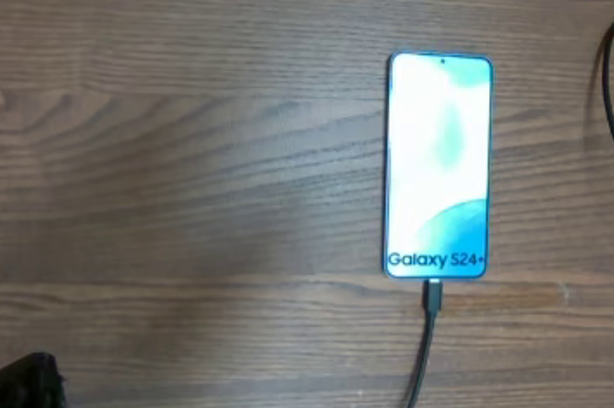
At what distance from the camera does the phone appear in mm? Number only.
394

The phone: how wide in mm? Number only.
73

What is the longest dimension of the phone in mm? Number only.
156

